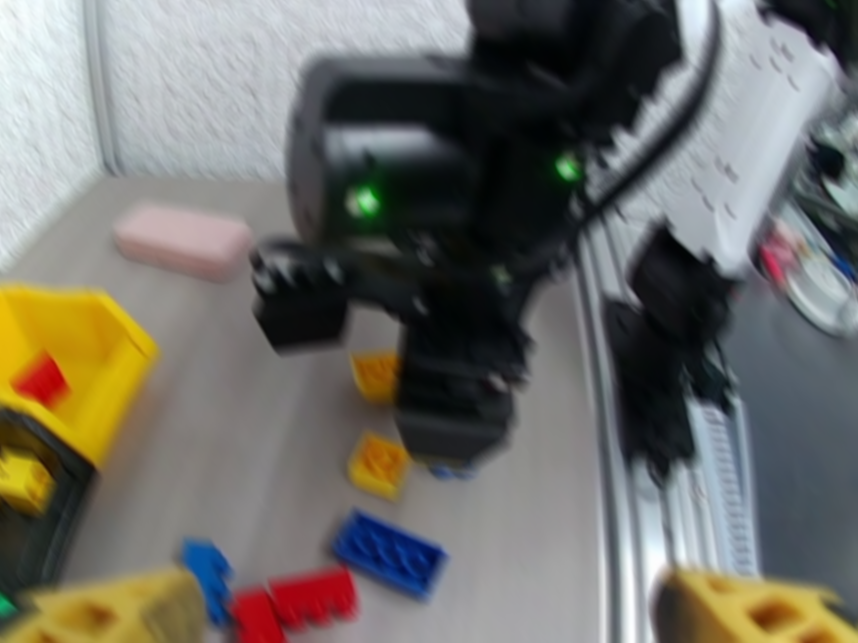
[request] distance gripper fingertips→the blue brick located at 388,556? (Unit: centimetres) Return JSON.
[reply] {"answer_cm": 23.1}
